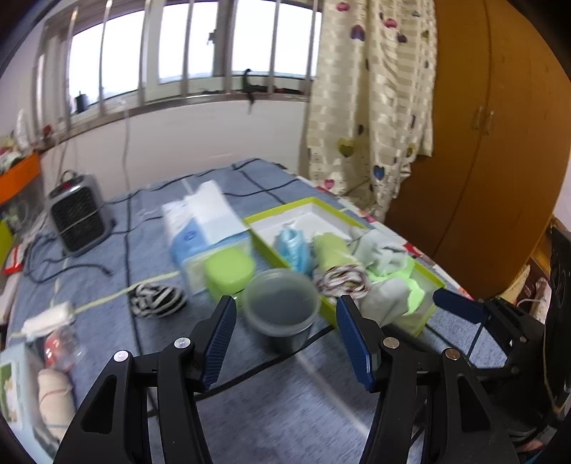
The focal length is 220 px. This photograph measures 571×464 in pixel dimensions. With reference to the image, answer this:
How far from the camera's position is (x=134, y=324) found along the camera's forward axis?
0.203 metres

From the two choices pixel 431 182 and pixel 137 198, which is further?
pixel 431 182

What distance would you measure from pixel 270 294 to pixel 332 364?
0.097 metres

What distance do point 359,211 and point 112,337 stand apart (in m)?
0.466

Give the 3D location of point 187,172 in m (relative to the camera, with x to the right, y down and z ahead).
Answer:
(-0.317, -0.232, 0.646)

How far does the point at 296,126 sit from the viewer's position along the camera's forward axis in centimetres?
71.0

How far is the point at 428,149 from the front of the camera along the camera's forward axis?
74.9 centimetres

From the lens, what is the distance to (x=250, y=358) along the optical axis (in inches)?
7.68

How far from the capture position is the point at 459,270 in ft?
2.483

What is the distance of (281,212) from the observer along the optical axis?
37.0 centimetres

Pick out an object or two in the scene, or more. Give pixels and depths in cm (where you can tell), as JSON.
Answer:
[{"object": "small grey heater", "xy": [77, 214]}, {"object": "box", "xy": [271, 255], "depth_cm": 28.4}, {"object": "green-lidded jar", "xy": [228, 271], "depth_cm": 21.2}, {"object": "clear tub", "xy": [282, 307]}, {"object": "loose striped sock ball", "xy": [156, 299], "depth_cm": 20.9}, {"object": "tissue pack", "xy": [203, 217], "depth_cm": 25.8}]

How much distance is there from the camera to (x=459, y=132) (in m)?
0.596

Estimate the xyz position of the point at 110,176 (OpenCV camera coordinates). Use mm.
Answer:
(-559, -213, 519)

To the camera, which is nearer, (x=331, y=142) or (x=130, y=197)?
(x=130, y=197)

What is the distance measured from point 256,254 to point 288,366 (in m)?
0.166

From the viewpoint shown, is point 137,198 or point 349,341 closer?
point 349,341

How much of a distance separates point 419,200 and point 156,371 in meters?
1.086

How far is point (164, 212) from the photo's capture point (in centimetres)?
27.7
